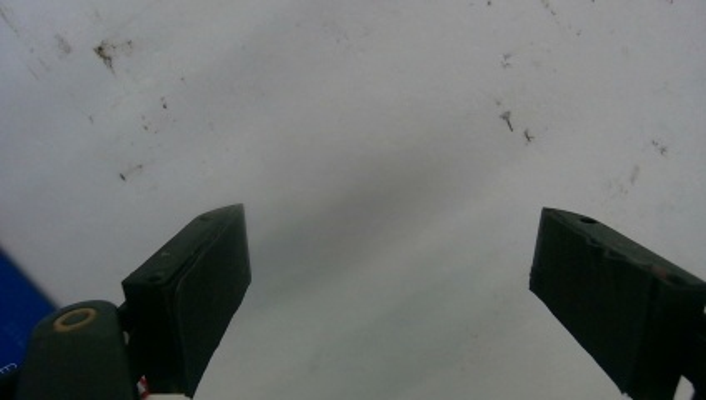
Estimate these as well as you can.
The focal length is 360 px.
Input: Give the depth of the box located at column 17, row 307 relative to the camera.
Output: 138 mm
Input: Estimate the real-world distance between the spot at column 172, row 120 and the speckled white sheet located at column 358, row 125.
Output: 67 mm
Input: How far into the scene is the speckled white sheet located at column 358, row 125, counting from the camera?
Output: 132 mm
Input: Determine whether the spot at column 663, row 200 is positioned at a distance of less than 200 mm from the camera. (yes/no)
Output: yes
Input: Say the depth of the spot at column 558, row 50.
Output: 127 mm
Input: What's the camera's distance to the spot at column 172, row 120?
Output: 130 mm
Input: Between the box located at column 17, row 307 and the spot at column 144, row 227, what's the distance?
Output: 57 mm
